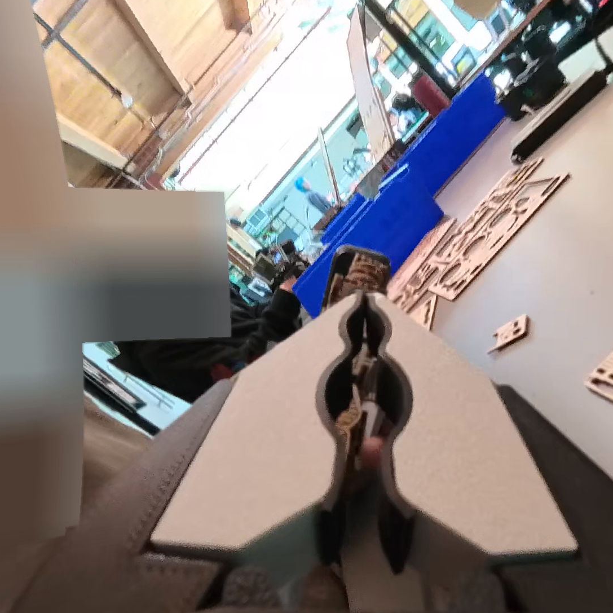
Question: If you stretched a string from pixel (x=481, y=491) straight to pixel (x=490, y=554), how long would it be, in cm?
Answer: About 1.1 cm

Question: Camera distance of pixel (x=595, y=20), in cm?
Answer: About 209.8 cm

Question: What's the range from the camera to pixel (x=490, y=554), in cm?
Answer: About 5.8 cm

Question: What's the distance to pixel (x=32, y=612) from the camera position, in cm?
Answer: About 5.9 cm

Question: Is pixel (x=574, y=272) nearer to the camera than pixel (x=558, y=365), or the other way round?
Answer: Pixel (x=558, y=365)

Question: Estimate depth: pixel (x=565, y=465). (Unit: cm)
Answer: About 6.9 cm

Question: Need depth of pixel (x=481, y=491) from the camera. (Unit: cm)
Answer: About 6.7 cm

